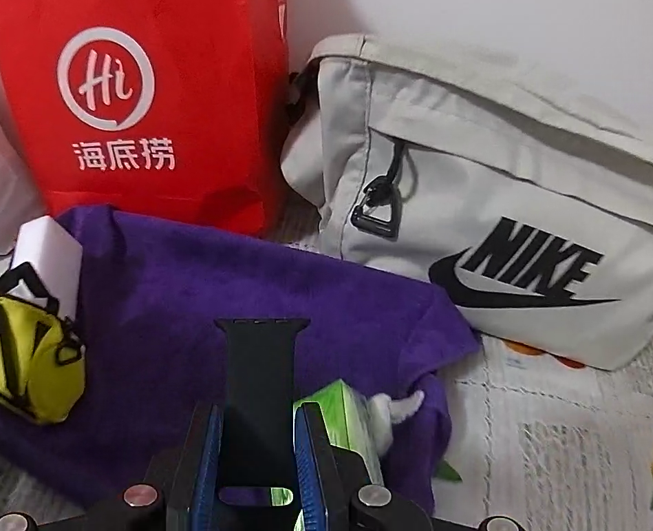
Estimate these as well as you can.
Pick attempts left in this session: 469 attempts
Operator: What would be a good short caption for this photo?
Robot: A gripper reaches over a purple cloth surrounded by bags and small items.
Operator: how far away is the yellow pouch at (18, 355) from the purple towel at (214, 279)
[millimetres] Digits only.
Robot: 158
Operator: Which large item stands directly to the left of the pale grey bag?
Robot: The red bag
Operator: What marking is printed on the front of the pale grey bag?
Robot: NIKE and a black swoosh
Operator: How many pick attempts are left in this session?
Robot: 469 attempts
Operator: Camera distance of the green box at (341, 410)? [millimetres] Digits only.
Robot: 193
